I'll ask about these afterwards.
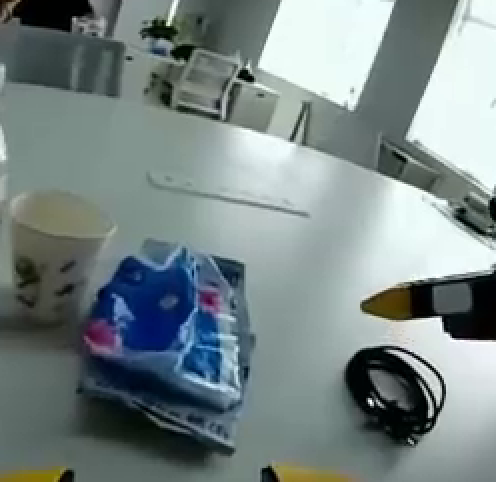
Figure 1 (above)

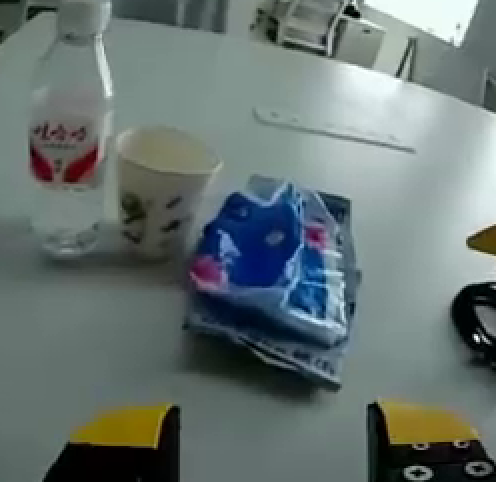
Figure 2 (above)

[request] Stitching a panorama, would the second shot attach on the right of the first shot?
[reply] No.
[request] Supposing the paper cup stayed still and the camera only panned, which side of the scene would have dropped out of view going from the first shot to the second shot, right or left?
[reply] Right.
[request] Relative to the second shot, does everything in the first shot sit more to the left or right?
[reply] Left.
